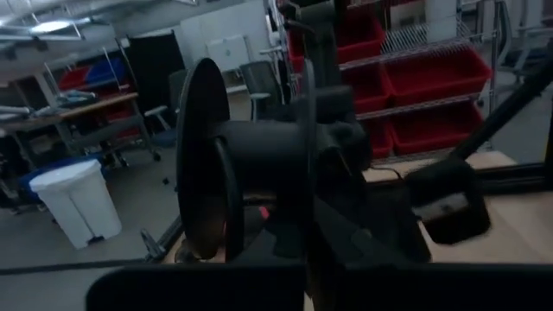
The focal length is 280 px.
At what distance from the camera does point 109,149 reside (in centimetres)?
362.7

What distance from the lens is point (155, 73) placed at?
3946 mm

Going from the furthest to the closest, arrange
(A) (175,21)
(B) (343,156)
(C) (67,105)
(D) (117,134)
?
1. (A) (175,21)
2. (D) (117,134)
3. (C) (67,105)
4. (B) (343,156)

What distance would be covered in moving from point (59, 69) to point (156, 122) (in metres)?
2.626

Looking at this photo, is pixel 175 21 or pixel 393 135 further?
pixel 175 21

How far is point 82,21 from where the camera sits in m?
4.512

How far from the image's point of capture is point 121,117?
145.66 inches

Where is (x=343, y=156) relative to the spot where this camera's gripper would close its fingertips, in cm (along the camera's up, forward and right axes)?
(2.0, 9.7, 3.8)

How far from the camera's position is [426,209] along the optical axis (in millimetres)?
196

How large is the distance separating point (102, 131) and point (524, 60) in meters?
4.737

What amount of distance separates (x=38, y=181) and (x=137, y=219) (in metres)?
0.751

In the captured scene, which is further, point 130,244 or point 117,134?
point 117,134

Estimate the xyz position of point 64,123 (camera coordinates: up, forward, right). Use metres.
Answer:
(0.350, 2.792, -2.158)

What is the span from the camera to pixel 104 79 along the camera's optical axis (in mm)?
4146

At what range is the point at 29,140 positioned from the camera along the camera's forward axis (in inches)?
114.35

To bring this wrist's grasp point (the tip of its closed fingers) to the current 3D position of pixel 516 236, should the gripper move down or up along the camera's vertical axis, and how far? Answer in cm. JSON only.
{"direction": "down", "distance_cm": 9.6}

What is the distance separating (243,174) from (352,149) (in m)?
0.126

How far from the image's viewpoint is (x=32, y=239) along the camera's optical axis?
248.0 centimetres

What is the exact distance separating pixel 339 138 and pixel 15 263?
297.1cm

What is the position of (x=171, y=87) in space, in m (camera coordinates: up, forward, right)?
(0.739, 2.940, -1.126)

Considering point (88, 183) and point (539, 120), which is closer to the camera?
point (88, 183)

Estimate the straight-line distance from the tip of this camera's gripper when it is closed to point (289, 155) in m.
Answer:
0.022

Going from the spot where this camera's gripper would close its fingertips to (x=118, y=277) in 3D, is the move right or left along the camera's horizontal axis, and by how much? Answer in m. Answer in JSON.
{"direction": "left", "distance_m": 0.030}

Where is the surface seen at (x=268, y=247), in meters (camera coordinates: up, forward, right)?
(-0.021, 0.065, -0.002)

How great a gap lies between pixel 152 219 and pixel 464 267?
2.595 m

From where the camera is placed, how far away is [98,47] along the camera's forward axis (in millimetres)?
4466

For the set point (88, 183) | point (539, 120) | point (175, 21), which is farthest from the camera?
point (175, 21)
